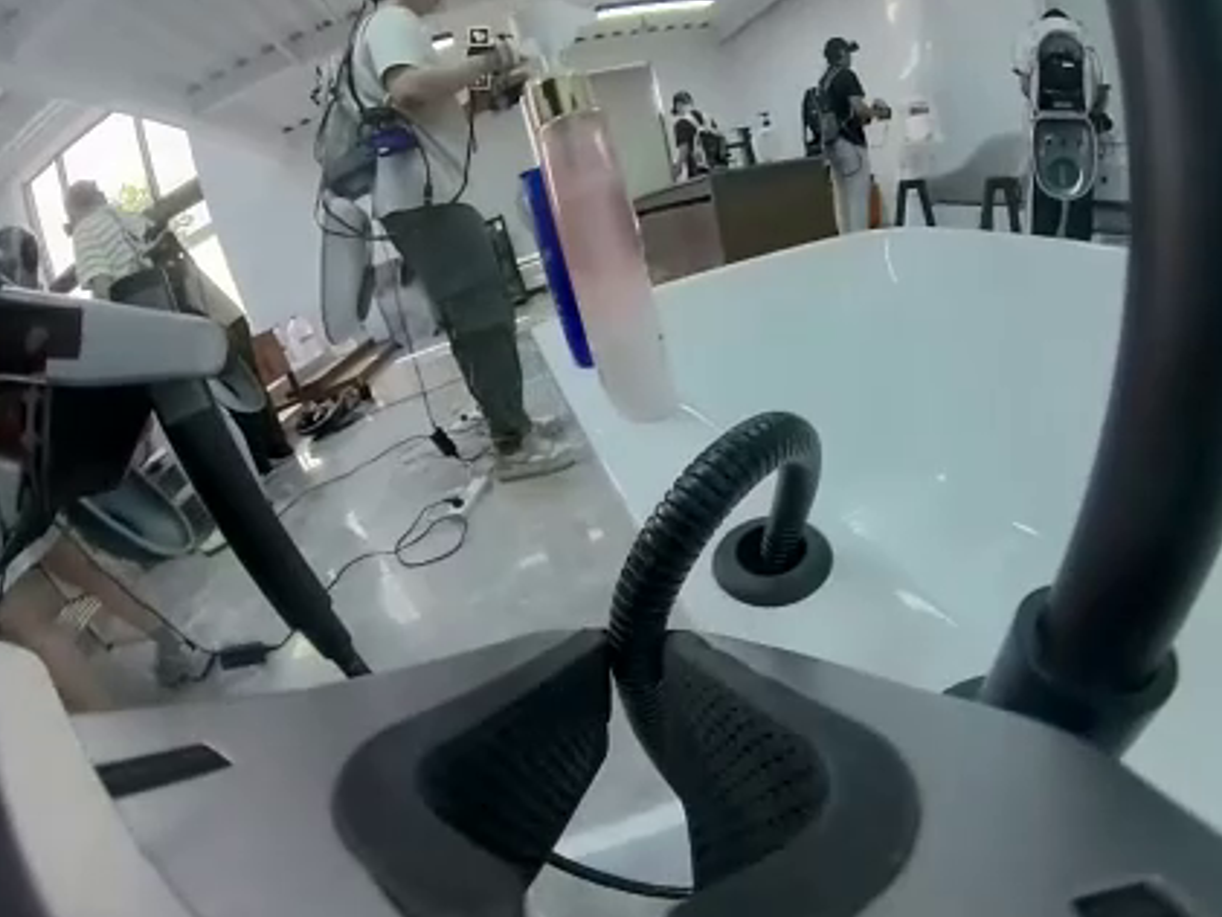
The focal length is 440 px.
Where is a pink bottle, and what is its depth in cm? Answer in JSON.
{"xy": [596, 224], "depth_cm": 24.3}
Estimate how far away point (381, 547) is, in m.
1.238
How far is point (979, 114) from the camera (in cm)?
234.4
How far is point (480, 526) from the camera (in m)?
1.219
